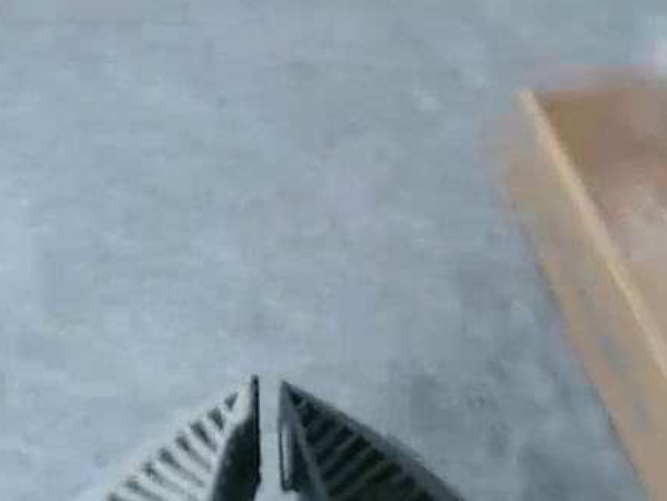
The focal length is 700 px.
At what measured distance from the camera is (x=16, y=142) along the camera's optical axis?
0.992 feet

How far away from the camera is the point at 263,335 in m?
0.248

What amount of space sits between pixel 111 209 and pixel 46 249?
1.10 inches

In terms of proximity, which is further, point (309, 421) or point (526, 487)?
point (526, 487)

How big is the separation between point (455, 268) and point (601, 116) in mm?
87

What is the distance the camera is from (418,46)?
34.6cm

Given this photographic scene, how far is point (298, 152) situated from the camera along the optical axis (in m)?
0.298

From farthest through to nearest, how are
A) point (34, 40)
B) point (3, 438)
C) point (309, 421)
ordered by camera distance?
point (34, 40) > point (3, 438) > point (309, 421)

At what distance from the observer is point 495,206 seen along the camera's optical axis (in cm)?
27.9

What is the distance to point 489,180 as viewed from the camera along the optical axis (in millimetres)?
288

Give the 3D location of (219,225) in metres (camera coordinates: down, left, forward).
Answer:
(-0.010, 0.044, 0.270)

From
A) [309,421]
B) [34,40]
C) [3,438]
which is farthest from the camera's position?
[34,40]

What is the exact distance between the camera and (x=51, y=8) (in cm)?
34.5

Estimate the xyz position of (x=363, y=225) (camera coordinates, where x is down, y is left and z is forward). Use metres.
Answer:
(-0.010, -0.012, 0.273)

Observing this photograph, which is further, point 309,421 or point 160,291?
point 160,291

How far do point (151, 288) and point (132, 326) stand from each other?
0.016 m

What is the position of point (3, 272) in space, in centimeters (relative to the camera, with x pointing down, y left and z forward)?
(0.8, 12.0, 25.3)

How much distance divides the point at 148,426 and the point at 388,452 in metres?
0.147

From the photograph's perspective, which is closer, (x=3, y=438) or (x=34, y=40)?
(x=3, y=438)

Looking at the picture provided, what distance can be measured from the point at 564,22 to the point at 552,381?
0.200 m

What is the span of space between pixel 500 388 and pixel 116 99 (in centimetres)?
21.1

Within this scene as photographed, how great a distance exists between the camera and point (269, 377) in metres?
0.239

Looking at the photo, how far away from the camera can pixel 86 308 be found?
248 millimetres
